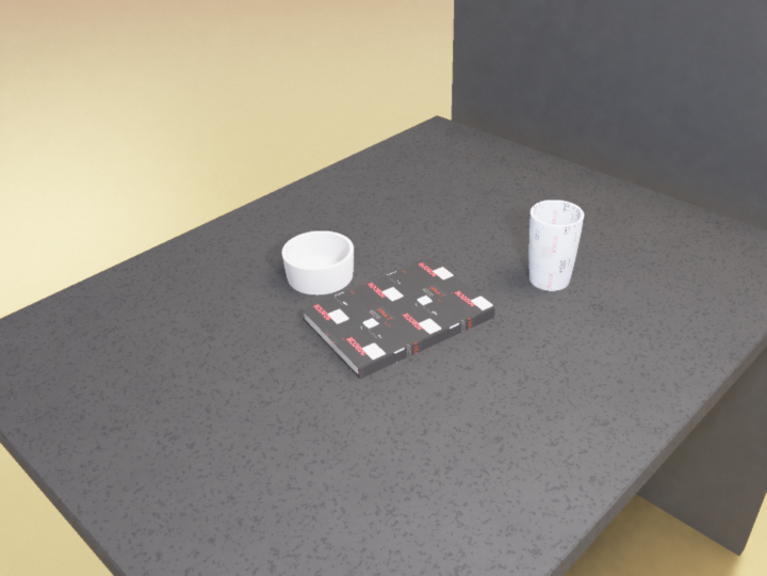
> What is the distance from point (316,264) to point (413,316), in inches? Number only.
7
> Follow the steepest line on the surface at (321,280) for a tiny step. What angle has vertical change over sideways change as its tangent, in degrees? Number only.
86
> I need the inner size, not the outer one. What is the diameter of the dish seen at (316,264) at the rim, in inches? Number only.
3
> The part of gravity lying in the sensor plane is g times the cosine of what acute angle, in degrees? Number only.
36
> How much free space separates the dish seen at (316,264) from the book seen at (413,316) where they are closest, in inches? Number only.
1
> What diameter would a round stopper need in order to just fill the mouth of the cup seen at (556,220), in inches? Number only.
2
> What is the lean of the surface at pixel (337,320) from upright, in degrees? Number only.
90
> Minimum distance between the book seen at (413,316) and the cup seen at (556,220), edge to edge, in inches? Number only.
3
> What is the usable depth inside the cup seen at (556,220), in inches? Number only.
3
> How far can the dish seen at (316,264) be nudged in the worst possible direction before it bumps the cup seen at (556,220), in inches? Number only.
8
